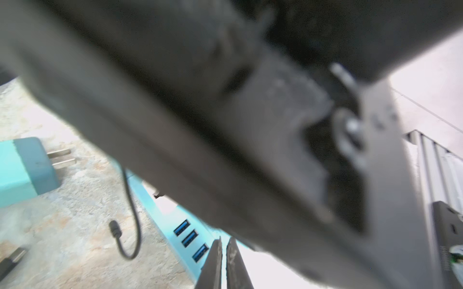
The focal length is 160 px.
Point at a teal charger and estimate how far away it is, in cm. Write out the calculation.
Position in the image: (37, 169)
Endpoints: (37, 138), (37, 195)
Size in the image = 195 - 138 = 57 px
Actual size ≈ 4.8 cm
Distance = focal length * actual size / size in the image = 160 * 4.8 / 57 = 13.5 cm
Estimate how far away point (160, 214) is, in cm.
13.9
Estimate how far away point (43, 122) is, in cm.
17.0
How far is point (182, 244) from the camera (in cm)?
13.2
